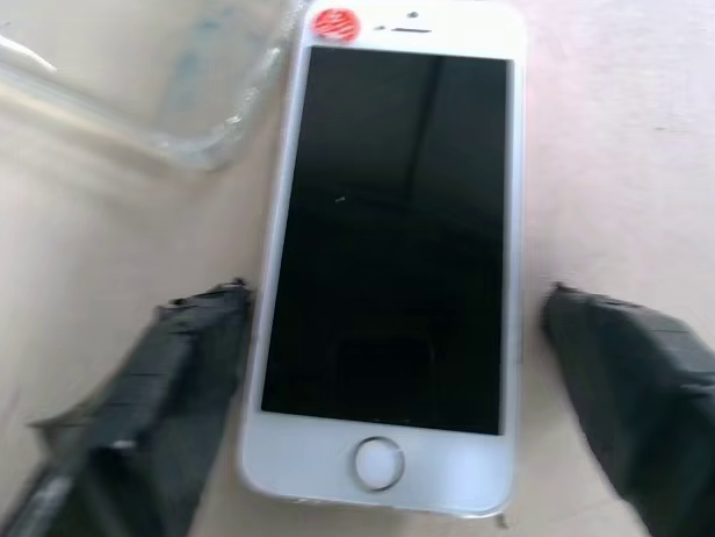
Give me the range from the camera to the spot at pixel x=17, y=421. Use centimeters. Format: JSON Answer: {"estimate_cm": 9.3}
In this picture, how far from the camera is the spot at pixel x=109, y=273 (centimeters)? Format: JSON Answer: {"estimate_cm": 10.1}
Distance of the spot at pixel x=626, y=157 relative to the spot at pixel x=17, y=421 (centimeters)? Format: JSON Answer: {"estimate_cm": 14.6}
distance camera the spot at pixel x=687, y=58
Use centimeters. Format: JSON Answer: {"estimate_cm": 11.5}
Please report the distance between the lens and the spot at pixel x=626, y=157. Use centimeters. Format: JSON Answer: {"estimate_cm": 10.6}
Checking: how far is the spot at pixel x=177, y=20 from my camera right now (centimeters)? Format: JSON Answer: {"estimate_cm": 11.5}
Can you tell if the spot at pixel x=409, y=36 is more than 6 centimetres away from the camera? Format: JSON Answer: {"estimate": true}
